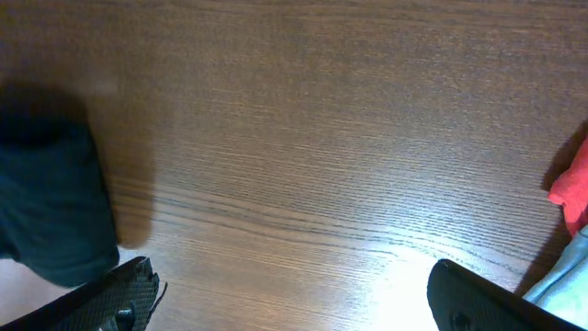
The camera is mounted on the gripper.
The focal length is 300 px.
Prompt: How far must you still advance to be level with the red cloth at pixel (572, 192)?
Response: 9.6 centimeters

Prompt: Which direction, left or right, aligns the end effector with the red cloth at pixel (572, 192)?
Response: Right

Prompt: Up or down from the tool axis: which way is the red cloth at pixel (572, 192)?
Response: Down

